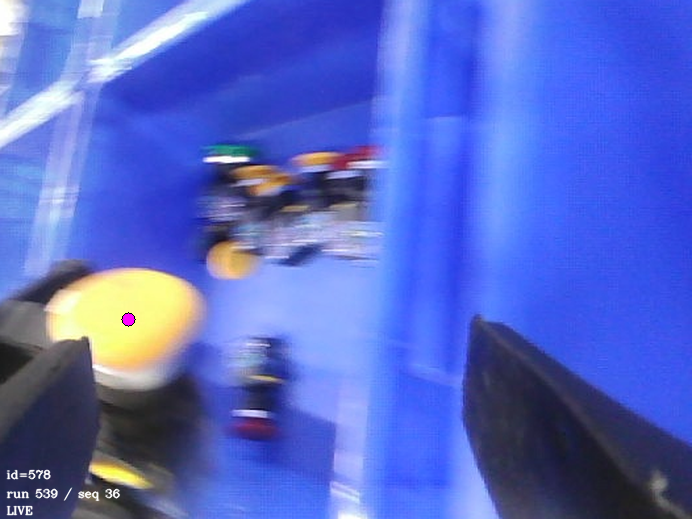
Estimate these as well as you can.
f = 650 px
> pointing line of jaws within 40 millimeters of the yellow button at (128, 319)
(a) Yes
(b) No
b
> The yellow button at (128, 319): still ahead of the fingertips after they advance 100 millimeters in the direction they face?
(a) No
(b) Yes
a
